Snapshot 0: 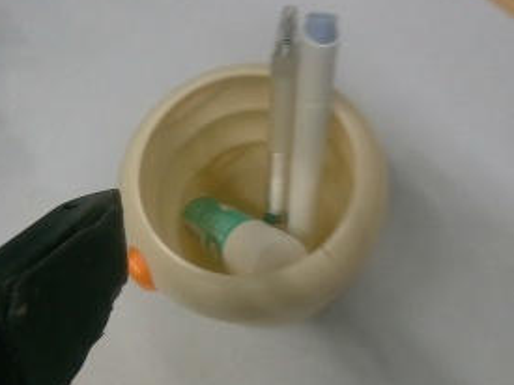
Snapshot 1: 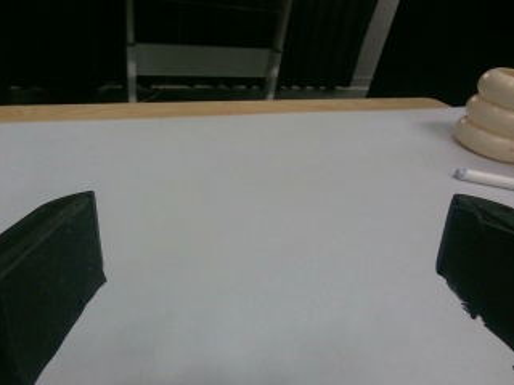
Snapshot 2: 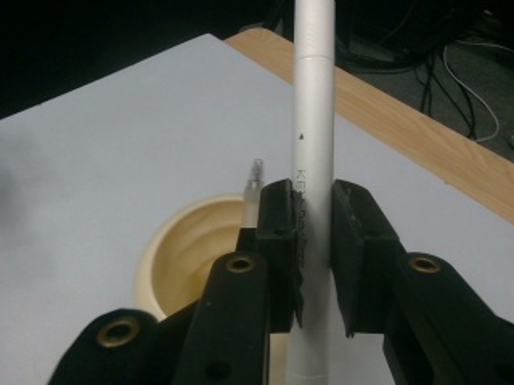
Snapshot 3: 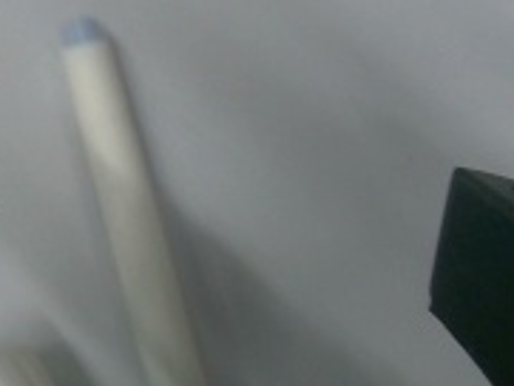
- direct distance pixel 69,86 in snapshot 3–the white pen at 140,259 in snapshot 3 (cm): 4.8
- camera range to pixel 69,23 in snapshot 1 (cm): 157.0
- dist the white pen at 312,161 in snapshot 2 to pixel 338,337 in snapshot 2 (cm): 19.3
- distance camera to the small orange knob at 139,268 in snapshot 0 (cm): 14.3
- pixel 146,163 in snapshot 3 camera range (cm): 15.4
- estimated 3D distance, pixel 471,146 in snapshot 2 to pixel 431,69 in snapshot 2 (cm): 131.4
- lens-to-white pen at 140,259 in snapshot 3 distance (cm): 14.6
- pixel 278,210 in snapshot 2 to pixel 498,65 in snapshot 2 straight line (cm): 186.1
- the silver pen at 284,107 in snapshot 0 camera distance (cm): 15.1
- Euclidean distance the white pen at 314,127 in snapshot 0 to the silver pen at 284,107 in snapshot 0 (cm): 1.4
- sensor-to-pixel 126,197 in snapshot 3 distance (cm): 14.8
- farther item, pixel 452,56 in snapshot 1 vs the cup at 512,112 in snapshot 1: pixel 452,56 in snapshot 1
